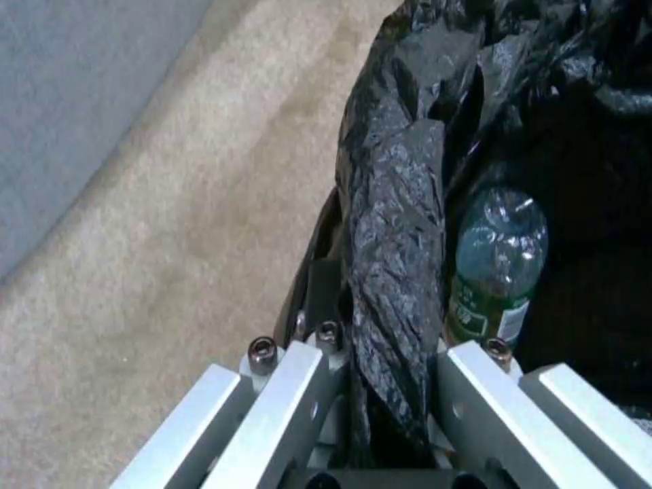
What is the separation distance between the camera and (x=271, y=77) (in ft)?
1.617

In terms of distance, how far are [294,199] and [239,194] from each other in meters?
0.070

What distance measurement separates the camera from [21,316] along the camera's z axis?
1.055ft

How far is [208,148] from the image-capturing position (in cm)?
43.0

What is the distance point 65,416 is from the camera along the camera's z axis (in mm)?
304

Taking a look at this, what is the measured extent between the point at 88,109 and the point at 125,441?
9.55 inches

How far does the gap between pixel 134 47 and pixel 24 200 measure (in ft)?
0.505

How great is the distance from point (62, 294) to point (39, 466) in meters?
0.119

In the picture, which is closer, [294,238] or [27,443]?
[27,443]

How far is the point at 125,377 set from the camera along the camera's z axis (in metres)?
0.326

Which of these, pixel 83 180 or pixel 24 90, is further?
pixel 83 180

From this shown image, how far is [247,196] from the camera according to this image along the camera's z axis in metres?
0.420

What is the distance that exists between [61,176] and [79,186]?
25 mm

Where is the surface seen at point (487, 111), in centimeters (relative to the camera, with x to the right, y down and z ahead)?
(6.9, -4.4, 14.2)

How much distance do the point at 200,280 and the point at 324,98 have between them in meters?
0.275

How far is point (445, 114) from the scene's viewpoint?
0.424 feet

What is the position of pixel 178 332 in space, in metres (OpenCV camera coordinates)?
(-0.158, 0.068, 0.350)

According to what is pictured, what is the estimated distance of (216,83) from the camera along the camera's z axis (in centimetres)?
46.6

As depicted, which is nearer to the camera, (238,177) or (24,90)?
(24,90)

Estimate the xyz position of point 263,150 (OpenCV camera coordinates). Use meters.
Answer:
(-0.086, -0.098, 0.449)

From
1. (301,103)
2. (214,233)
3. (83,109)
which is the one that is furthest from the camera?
(301,103)

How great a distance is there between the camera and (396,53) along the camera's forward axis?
0.433 ft

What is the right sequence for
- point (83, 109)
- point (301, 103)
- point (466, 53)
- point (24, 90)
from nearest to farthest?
point (466, 53)
point (24, 90)
point (83, 109)
point (301, 103)
